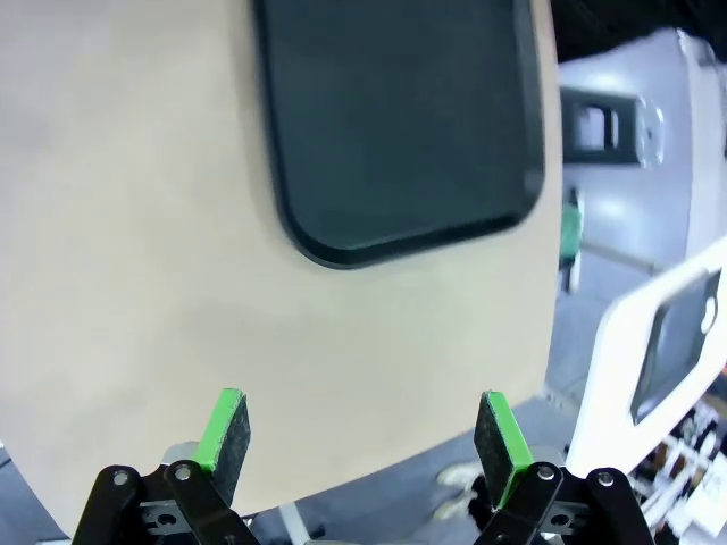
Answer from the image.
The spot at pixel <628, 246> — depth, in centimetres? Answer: about 204.1 centimetres
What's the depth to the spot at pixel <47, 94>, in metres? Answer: about 0.197 metres
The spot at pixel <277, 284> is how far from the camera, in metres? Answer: about 0.313 metres
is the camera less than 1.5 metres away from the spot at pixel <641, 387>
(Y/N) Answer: Y
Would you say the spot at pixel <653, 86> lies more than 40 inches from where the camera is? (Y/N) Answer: Y
